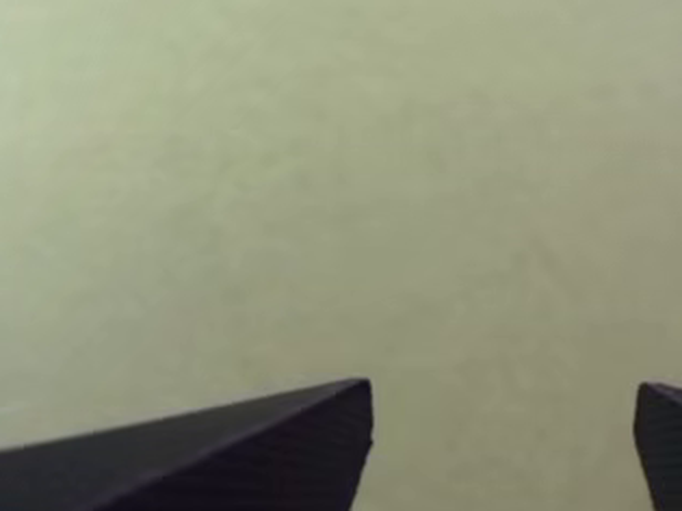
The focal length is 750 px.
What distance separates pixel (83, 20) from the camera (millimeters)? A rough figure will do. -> 383 millimeters
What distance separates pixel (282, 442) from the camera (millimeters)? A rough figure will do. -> 80 millimeters
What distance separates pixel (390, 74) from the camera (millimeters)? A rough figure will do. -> 332 millimeters
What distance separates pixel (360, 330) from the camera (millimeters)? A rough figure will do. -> 232 millimeters
